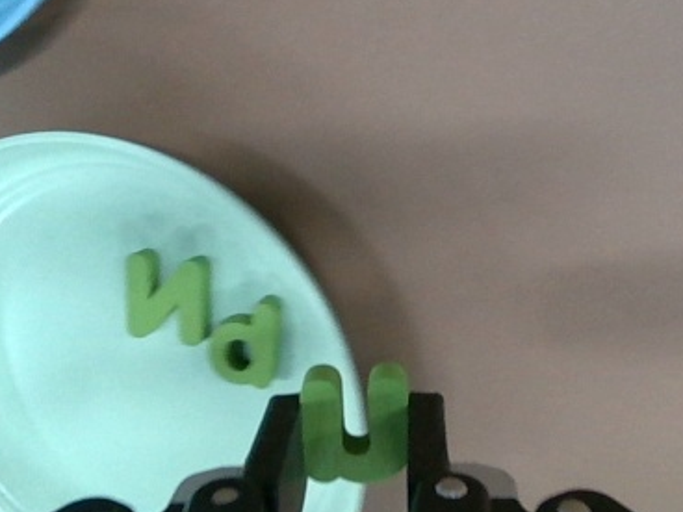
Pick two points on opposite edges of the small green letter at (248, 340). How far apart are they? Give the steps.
True size ≈ 2.5 cm
Edge pixels: (211, 337), (278, 343)
Apparent size = √((278 − 211)² + (343 − 337)²) = 67 px
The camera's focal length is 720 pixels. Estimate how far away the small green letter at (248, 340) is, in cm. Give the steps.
Distance from the camera = focal length × true size / apparent size = 720 × 2.5 / 67 = 26.9 cm
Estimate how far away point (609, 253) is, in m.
0.228
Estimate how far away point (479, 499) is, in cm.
11.4
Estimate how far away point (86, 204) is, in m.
0.261
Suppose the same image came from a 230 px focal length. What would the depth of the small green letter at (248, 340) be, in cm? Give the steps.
Distance from the camera = focal length × true size / apparent size = 230 × 2.5 / 67 = 8.6 cm
